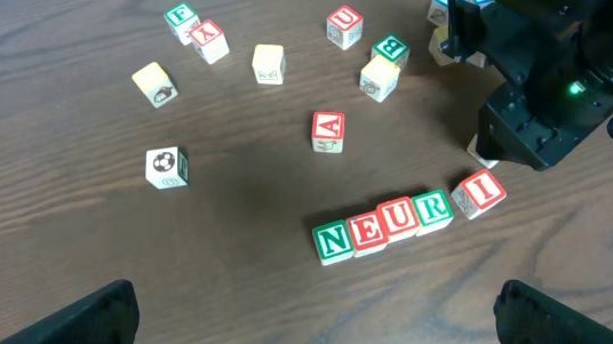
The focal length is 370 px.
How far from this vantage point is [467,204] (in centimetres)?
33.2

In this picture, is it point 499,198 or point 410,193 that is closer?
point 499,198

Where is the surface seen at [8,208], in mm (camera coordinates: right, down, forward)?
(-302, 37, 378)

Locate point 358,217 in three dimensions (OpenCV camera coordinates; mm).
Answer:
(45, 40, 321)

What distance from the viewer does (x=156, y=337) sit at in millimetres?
322

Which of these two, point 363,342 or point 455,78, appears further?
point 455,78

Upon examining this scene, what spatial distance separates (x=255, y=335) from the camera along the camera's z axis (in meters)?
0.317

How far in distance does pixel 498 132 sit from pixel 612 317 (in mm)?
198

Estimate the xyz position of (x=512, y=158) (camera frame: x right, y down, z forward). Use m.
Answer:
(0.154, -0.010, 0.272)

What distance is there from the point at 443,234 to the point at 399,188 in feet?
0.194

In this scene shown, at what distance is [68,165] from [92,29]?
0.189m

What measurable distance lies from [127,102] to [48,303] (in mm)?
217

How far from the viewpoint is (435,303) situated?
31.9cm

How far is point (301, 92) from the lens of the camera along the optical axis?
0.411 meters

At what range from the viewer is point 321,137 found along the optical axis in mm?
355

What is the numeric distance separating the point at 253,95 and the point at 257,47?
0.169 feet

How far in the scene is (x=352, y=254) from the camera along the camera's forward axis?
1.046ft

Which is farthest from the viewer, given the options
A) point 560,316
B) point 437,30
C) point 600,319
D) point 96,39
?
point 96,39

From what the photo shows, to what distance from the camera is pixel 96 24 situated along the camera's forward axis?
18.50 inches

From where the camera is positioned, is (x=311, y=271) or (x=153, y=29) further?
(x=153, y=29)

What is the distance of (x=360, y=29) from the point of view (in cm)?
42.1

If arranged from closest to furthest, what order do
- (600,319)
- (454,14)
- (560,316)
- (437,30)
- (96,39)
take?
(560,316) → (454,14) → (600,319) → (437,30) → (96,39)

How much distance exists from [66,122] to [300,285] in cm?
31.4
